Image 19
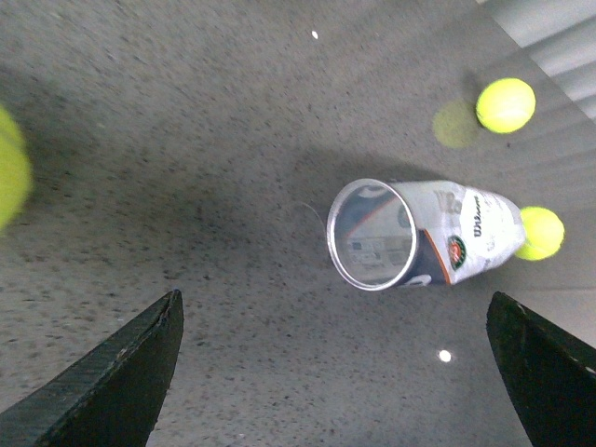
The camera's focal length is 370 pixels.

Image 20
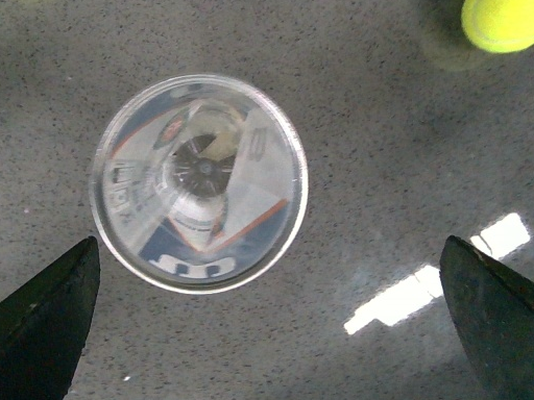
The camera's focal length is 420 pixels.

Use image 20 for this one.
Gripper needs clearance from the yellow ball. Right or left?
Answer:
left
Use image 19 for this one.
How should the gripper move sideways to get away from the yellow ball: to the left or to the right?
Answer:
right
